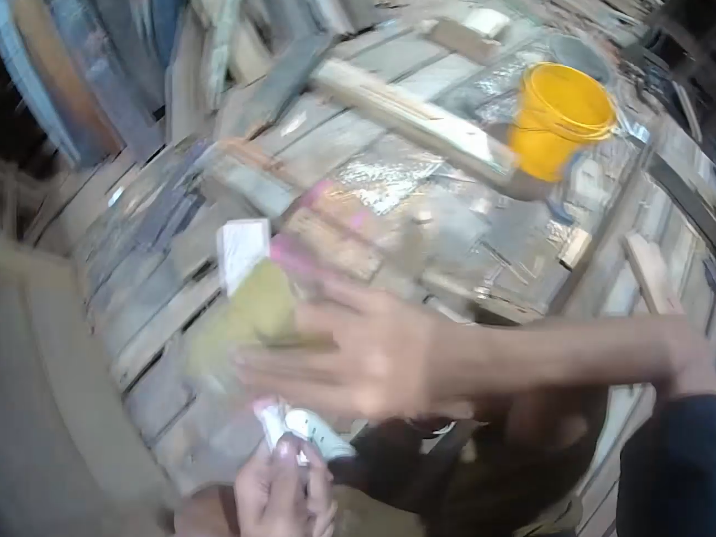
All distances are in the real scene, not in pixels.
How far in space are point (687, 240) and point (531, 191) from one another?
56.8 centimetres

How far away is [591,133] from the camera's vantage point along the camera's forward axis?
0.653 meters

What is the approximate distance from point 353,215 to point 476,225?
1.001 feet

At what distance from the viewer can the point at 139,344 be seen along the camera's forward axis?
2.445ft

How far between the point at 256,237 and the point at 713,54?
7.398 ft

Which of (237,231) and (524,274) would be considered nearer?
(237,231)

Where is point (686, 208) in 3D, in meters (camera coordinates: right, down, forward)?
(1.037, -0.178, 0.690)

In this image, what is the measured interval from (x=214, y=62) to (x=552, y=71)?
0.965 meters

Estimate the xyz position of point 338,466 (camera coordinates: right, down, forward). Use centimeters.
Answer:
(-5.4, 36.6, 55.7)

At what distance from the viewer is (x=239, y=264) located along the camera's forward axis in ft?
0.738

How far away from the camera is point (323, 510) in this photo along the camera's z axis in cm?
19.6

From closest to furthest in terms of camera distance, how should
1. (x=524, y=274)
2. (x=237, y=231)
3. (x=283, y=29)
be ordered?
(x=237, y=231) < (x=524, y=274) < (x=283, y=29)

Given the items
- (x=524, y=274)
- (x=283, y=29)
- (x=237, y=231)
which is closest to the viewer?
(x=237, y=231)

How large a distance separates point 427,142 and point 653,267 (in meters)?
0.715

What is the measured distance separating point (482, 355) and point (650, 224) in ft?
2.915

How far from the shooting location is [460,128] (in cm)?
85.5

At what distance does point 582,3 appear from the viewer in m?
1.150

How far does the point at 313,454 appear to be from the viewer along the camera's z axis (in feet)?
0.690

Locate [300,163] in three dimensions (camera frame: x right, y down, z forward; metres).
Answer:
(-0.160, -0.274, 0.867)

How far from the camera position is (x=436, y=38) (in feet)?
3.366

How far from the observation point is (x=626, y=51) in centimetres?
100.4

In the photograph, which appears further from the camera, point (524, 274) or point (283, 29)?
point (283, 29)
